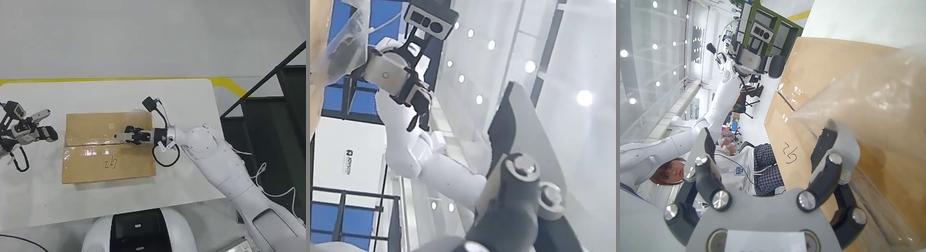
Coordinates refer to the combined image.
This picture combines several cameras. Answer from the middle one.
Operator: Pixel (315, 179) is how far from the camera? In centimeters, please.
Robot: I'd estimate 347.3 centimeters.
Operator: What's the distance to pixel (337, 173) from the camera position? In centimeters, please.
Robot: 353.6 centimeters or so.
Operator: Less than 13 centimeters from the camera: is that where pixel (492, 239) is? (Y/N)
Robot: Y.
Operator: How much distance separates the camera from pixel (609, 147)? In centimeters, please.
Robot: Its depth is about 520.7 centimeters.
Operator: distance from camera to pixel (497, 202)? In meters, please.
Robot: Pixel (497, 202) sits about 0.080 meters away.
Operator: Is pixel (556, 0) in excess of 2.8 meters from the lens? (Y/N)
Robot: Y.
